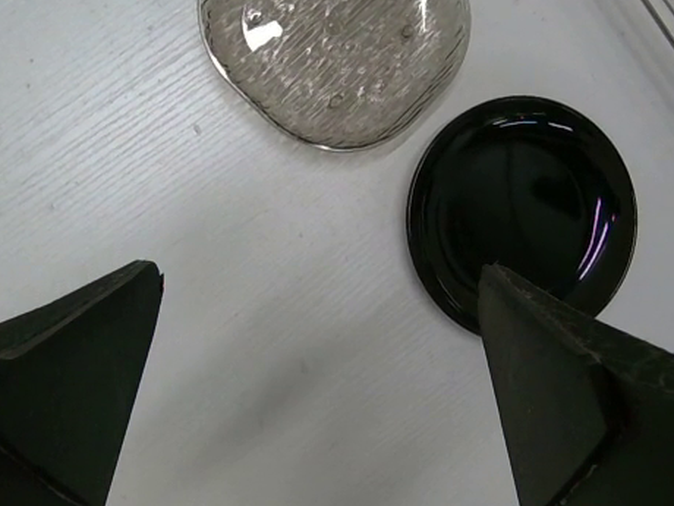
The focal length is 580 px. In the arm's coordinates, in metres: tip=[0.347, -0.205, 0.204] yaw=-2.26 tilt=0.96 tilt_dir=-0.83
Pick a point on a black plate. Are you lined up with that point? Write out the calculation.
Black plate: at (523, 207)
Spot straight below the gripper: (266, 260)
Offset right in the image ≈ 0.156 m
Offset up in the image ≈ 0.033 m
Image right, in the arm's axes = (cos(yaw), sin(yaw)) = (cos(-2.26), sin(-2.26)) = (-0.636, -0.772)
Image up, in the arm's axes = (-sin(yaw), cos(yaw)) = (0.772, -0.636)
Move = offset right × image right + offset up × image up = 0.156 × (-0.636, -0.772) + 0.033 × (0.772, -0.636) = (-0.074, -0.141) m
Target = tip + move = (0.347, -0.205) + (-0.074, -0.141) = (0.273, -0.346) m
Distance to move = √((-0.074)² + (-0.141)²) = 0.159 m
Lined up (within 0.02 m)? 0.159 ≥ 0.02, so no
